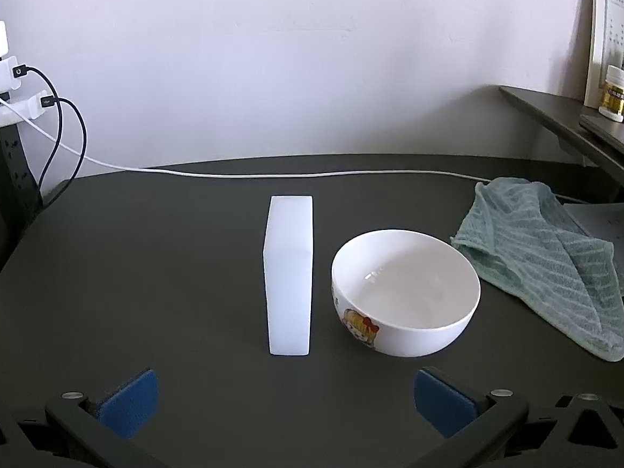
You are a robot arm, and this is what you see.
> gripper aperture needed for the white sponge block located at 289,243? Use a full sentence.
The width across the white sponge block located at 289,243 works out to 3.0 cm.
> Length of the white sponge block located at 289,243? Use a full sentence.
At full length, the white sponge block located at 289,243 measures close to 11.8 cm.
> How far is the light-blue cloth from me, looking through this camera? Use a full sentence.
From where the picture was taken, the light-blue cloth is about 40.4 cm away.
> Next, the distance between the light-blue cloth located at 521,240 and the white bowl located at 405,291. Use a full sentence.
The estimated distance from the white bowl located at 405,291 to the light-blue cloth located at 521,240 is 19.0 cm.
